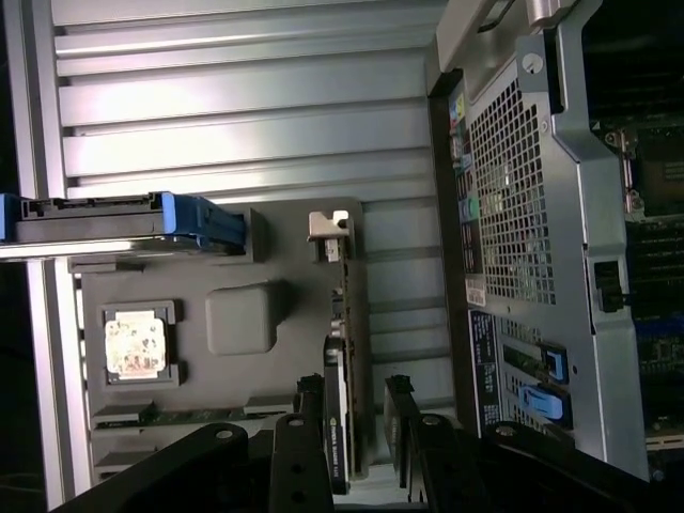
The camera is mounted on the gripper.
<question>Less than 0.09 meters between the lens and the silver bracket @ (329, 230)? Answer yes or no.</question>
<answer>No.</answer>
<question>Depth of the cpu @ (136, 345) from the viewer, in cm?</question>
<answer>30.3 centimeters.</answer>
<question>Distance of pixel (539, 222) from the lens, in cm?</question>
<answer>19.8 centimeters.</answer>
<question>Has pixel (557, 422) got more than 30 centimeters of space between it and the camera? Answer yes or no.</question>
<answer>No.</answer>
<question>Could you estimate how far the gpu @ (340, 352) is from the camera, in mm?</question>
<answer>251 millimeters.</answer>
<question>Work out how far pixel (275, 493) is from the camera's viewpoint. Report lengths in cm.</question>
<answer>7.5 centimeters.</answer>
